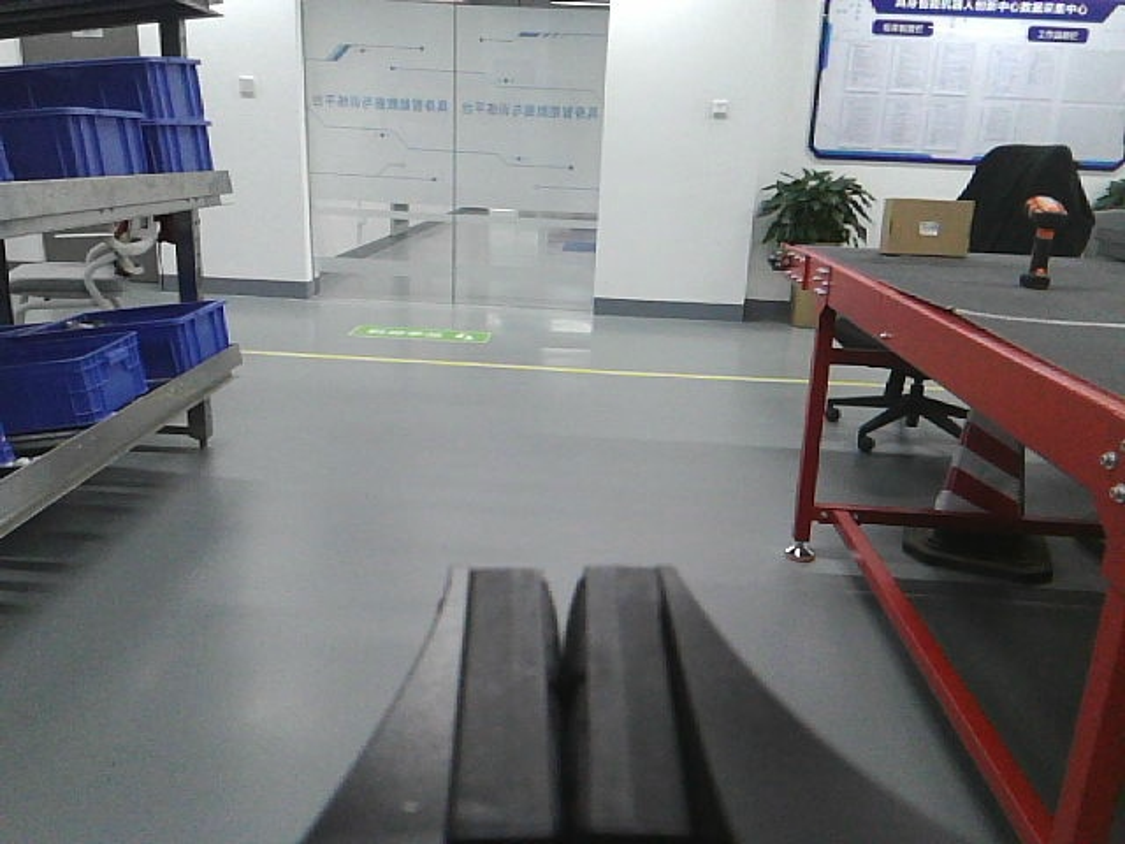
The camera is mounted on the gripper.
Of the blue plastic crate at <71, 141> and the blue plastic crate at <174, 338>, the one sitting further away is the blue plastic crate at <174, 338>.
